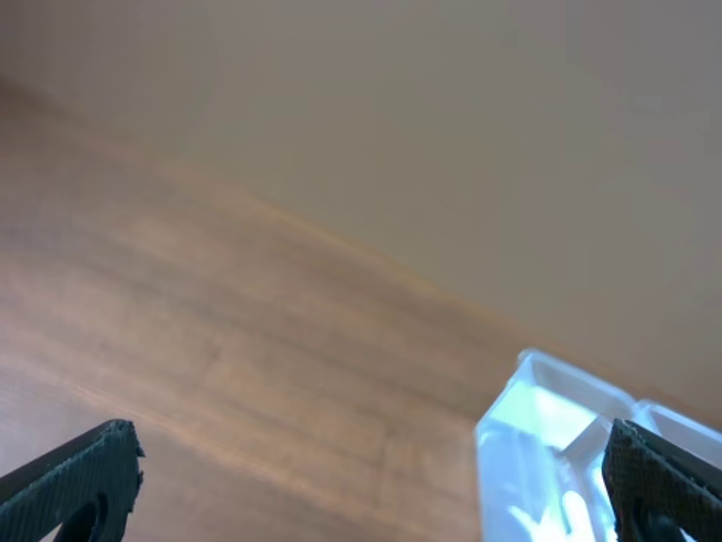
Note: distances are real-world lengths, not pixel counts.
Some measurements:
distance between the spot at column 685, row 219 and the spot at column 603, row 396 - 274 mm.
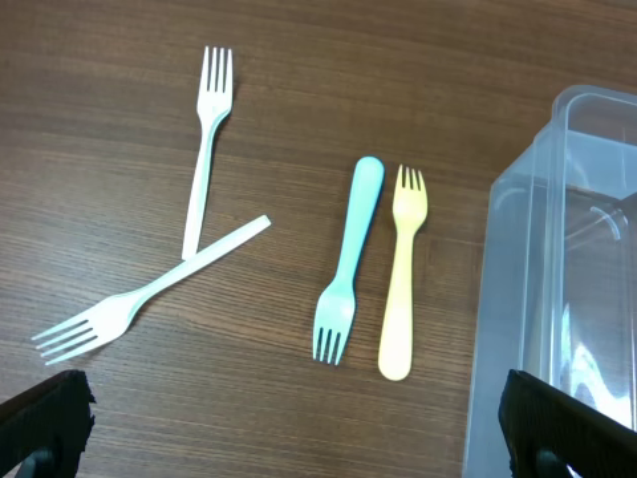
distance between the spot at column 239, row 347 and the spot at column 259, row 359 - 15 mm.
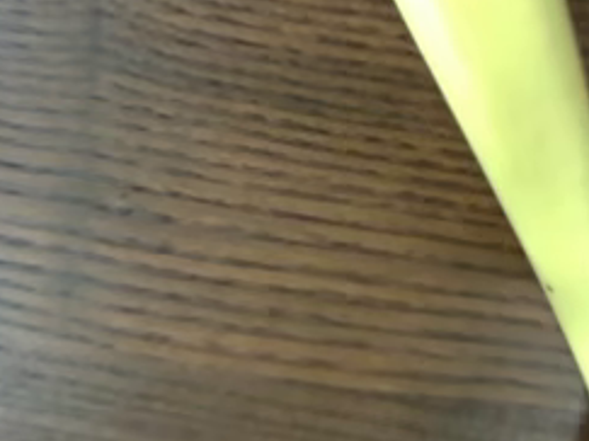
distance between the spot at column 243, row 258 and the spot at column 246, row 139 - 19 mm.
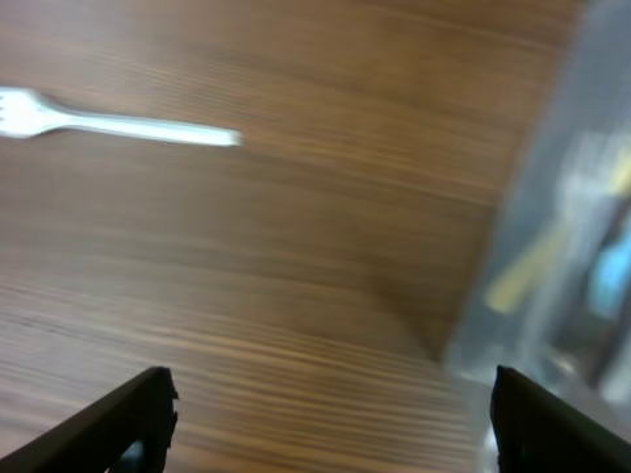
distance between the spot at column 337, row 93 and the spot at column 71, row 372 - 264 mm.
